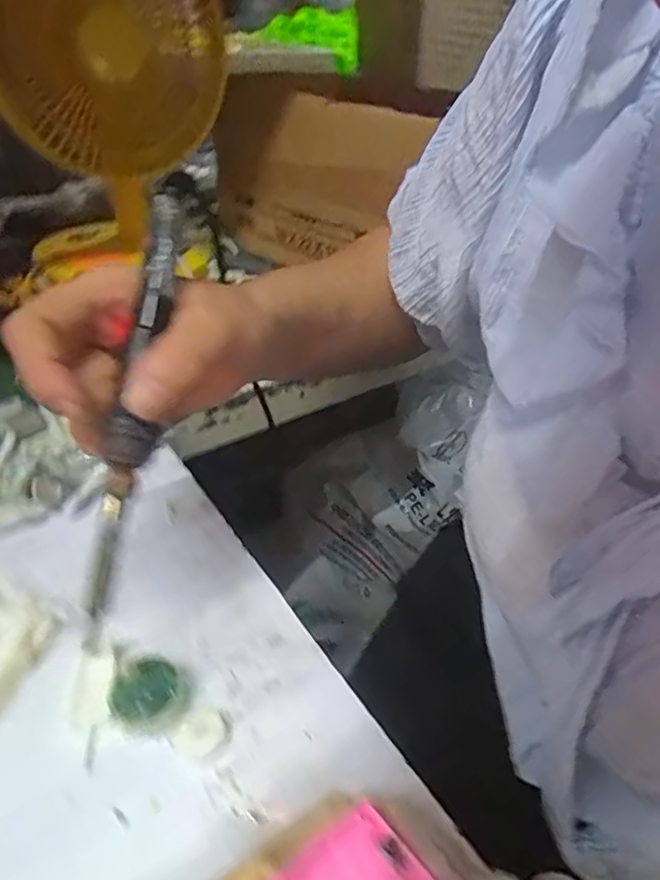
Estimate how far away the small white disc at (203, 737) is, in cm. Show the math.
Edges: (176, 747), (221, 714)
Real size: about 2.6 cm
Size in pixels = sqrt((221 - 176)^2 + (747 - 714)^2) = 56 px
Focal length: about 580 px
Depth = focal length * real size / size in pixels = 580 * 2.6 / 56 = 26.9 cm
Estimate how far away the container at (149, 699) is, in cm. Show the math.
Edges: (108, 695), (192, 695)
Real size: about 3.9 cm
Size in pixels = 192 - 108 = 84 px
Depth = focal length * real size / size in pixels = 580 * 3.9 / 84 = 26.9 cm
